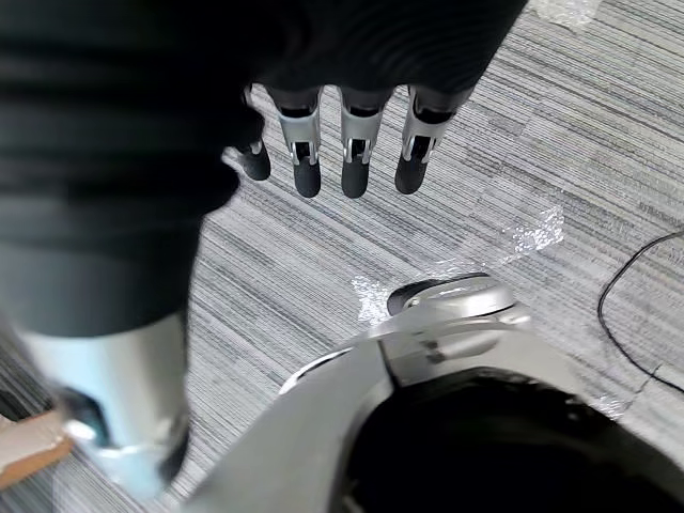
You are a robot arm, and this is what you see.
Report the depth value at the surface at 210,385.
I'd say 668mm.
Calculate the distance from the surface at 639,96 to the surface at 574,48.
~126mm
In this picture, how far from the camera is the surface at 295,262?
624mm, roughly.
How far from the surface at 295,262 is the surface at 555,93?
About 521mm, straight-line.
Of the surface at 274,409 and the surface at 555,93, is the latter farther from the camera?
yes
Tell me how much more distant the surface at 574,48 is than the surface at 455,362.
Looks like 360mm.
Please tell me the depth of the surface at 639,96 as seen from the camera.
Approximately 492mm.
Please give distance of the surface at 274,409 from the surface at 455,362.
Close to 87mm.
